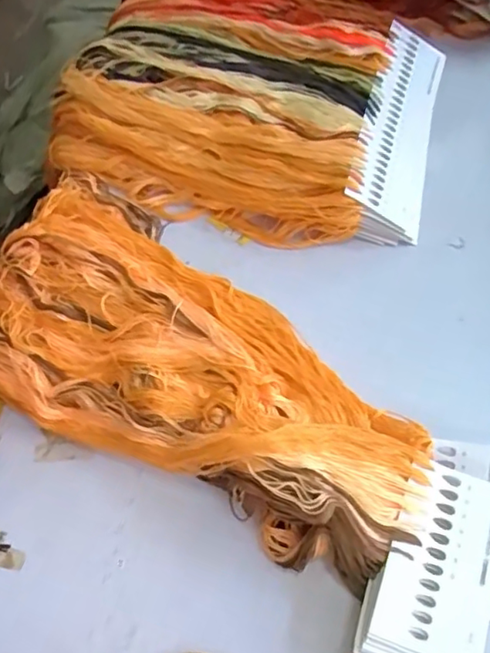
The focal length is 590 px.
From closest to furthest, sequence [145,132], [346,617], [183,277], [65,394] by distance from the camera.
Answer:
[346,617] < [65,394] < [183,277] < [145,132]

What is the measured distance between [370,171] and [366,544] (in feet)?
1.144

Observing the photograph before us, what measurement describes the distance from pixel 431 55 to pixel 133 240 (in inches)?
16.07

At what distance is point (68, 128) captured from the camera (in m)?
0.650

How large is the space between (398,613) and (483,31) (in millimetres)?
658

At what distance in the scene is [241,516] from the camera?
463 mm

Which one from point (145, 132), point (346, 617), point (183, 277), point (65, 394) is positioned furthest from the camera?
point (145, 132)

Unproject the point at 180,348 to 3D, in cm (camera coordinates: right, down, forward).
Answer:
(-5.4, 1.9, 49.7)

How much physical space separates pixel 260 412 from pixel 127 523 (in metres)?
0.142

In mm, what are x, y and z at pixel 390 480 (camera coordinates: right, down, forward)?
(105, 112, 425)

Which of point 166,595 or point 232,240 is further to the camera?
point 232,240

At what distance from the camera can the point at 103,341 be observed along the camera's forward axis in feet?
1.701

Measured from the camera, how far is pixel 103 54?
66.6 centimetres

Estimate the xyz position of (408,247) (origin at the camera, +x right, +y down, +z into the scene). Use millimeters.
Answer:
(162, -78, 588)

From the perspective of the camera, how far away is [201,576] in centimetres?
45.0

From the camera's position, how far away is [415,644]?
391 mm

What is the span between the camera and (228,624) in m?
0.432

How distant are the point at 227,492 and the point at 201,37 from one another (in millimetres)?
495

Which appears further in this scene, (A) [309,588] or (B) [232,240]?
(B) [232,240]

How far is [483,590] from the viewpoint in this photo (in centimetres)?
40.9

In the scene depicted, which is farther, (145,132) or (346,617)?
(145,132)

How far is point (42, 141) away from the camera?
132.8 centimetres
